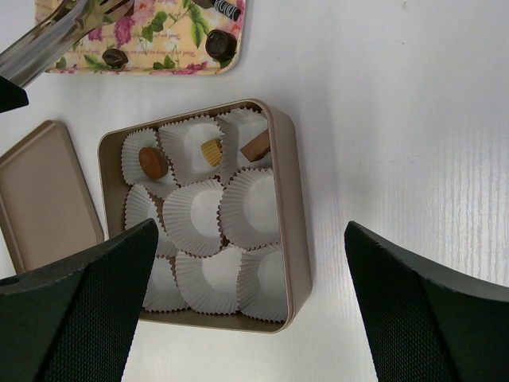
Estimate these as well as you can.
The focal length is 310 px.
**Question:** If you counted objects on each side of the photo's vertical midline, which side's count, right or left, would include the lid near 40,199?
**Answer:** left

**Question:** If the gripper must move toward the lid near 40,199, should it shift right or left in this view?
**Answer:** left

